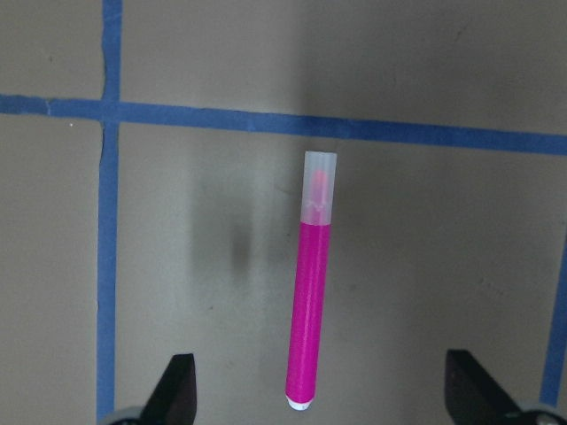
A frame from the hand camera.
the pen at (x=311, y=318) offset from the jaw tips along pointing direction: 5.0 cm
